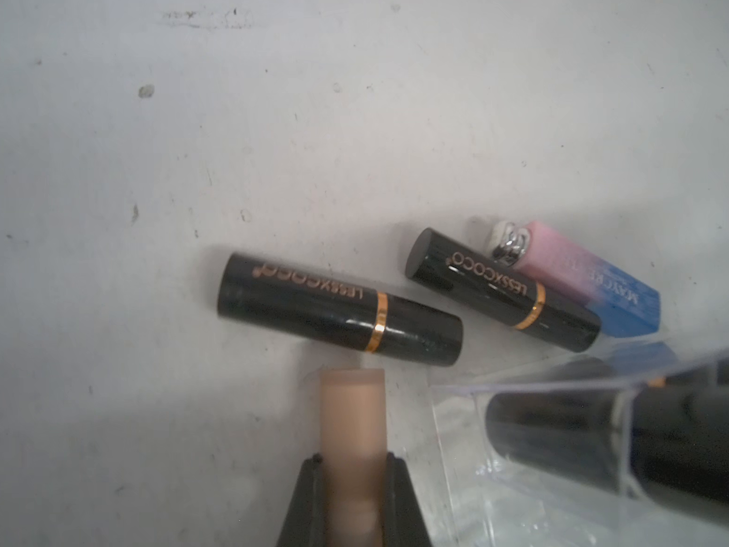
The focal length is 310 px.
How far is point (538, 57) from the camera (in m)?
0.181
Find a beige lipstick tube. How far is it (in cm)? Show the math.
Pixel: (363, 441)
Edges: (323, 459), (385, 459)
Apparent size = 385 - 323 = 62 px
Actual size ~ 1.8 cm
Distance = focal length * actual size / apparent size = 310 * 1.8 / 62 = 9.0 cm
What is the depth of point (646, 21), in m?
0.223
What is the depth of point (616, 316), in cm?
13.3
